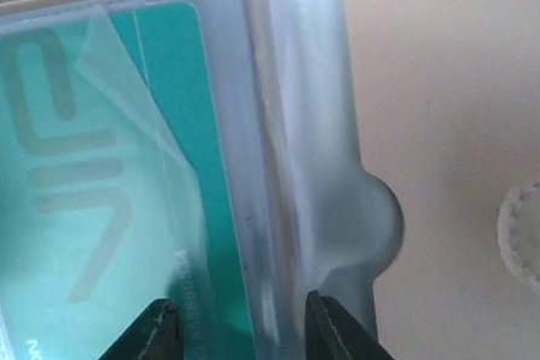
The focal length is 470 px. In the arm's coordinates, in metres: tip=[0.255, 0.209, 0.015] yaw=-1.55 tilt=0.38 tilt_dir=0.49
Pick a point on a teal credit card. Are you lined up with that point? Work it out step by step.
Teal credit card: pixel (82, 137)
Spot straight below the gripper: (245, 324)
Offset right in the picture ≈ -0.031 m
Offset up in the picture ≈ 0.039 m
Picture right, in the arm's axes = (cos(yaw), sin(yaw)) = (cos(-1.55), sin(-1.55)) = (0.021, -1.000)
Picture up, in the arm's axes = (-sin(yaw), cos(yaw)) = (1.000, 0.021)
Move = offset right × picture right + offset up × picture up = -0.031 × (0.021, -1.000) + 0.039 × (1.000, 0.021) = (0.038, 0.032) m
Goal = tip + move = (0.255, 0.209) + (0.038, 0.032) = (0.293, 0.241) m
Distance to move = √(0.038² + 0.032²) = 0.050 m
Lined up (within 0.02 m)? 0.050 ≥ 0.02, so no
